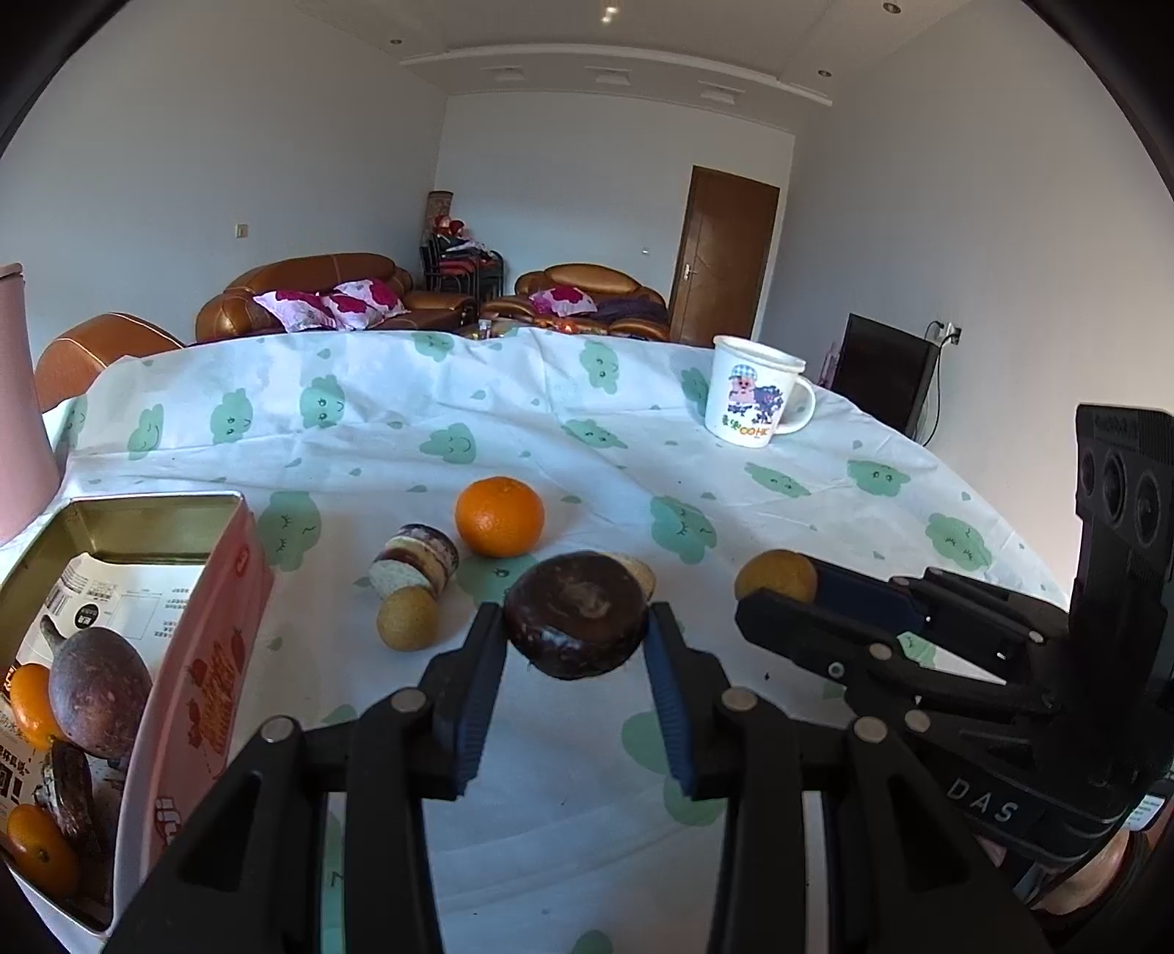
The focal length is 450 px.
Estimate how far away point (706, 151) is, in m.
3.22
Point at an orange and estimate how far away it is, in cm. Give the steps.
Location: (500, 516)
Opposite edges: (453, 517), (545, 517)
Span in pixels = 545 - 453 = 92 px
Physical span ≈ 4.8 cm
Distance = focal length * physical span / span in pixels = 450 * 4.8 / 92 = 23.5 cm
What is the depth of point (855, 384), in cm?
169.2
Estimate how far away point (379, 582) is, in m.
0.18
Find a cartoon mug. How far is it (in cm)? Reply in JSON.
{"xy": [756, 401], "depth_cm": 40.4}
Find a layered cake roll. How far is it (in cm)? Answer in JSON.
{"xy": [415, 562], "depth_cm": 17.8}
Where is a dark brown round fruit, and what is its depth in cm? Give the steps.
Location: (577, 613)
Opposite edges: (503, 602), (645, 627)
Span in pixels = sqrt((645 - 503)^2 + (627 - 602)^2) = 144 px
Physical span ≈ 3.7 cm
Distance = focal length * physical span / span in pixels = 450 * 3.7 / 144 = 11.6 cm
